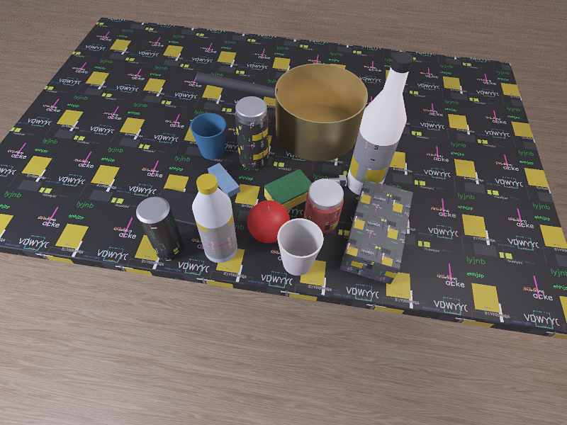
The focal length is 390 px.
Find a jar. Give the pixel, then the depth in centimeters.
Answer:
[252,132], 75.0 centimeters

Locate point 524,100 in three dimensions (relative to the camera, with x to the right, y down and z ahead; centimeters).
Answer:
(126.5, -58.7, 202.3)

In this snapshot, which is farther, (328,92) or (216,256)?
(328,92)

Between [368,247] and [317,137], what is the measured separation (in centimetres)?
26.8

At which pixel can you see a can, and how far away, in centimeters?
(160, 227), 62.3 centimeters

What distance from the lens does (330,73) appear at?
2.941 ft

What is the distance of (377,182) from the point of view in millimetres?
779

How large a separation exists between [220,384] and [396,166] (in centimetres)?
84.9

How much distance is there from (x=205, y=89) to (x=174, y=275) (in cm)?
52.3

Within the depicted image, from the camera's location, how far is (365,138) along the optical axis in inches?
27.44

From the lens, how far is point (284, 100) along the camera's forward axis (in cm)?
91.7

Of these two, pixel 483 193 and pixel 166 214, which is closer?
pixel 166 214

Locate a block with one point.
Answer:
(224,180)

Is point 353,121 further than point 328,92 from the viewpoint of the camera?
No

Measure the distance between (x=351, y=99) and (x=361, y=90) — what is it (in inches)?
2.02

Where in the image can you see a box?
(378, 232)

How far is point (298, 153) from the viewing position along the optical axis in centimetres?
86.1

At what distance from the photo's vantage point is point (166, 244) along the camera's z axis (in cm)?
66.4

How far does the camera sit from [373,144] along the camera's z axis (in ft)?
2.27

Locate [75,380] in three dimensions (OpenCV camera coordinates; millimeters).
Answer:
(-644, 521, 1192)

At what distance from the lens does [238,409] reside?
116.0cm
